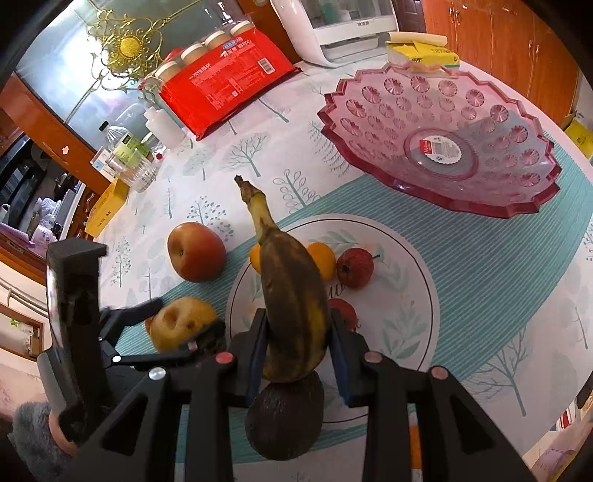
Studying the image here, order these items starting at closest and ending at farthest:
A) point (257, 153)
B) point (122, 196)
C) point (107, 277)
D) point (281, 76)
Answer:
1. point (257, 153)
2. point (107, 277)
3. point (281, 76)
4. point (122, 196)

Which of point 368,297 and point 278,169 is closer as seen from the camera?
point 368,297

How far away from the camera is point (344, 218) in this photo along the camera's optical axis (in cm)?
22.4

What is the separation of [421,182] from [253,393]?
186 millimetres

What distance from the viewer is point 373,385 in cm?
6.5

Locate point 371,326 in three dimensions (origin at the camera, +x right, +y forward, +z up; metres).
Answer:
(0.062, 0.175, -0.059)

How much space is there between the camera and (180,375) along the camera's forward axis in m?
0.067

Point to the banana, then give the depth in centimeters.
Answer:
(293,296), 9.4 centimeters

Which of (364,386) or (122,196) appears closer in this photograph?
(364,386)

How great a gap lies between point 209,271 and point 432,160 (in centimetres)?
27.9

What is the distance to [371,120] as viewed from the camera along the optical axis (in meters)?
0.232

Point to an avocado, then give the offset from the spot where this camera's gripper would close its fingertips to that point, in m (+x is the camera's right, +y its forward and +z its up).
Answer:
(285,419), offset (-0.009, -0.003, -0.076)

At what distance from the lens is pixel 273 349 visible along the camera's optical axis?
108mm

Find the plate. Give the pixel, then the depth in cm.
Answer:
(400, 333), 16.4 cm

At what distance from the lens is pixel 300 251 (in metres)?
0.102

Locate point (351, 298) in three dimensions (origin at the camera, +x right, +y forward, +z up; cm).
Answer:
(4.7, 19.0, -3.7)

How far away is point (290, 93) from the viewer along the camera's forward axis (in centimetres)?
37.8

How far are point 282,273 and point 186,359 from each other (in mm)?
100

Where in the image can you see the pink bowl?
(444, 192)

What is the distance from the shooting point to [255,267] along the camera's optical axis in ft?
0.685

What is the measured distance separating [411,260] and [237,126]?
39.4 centimetres
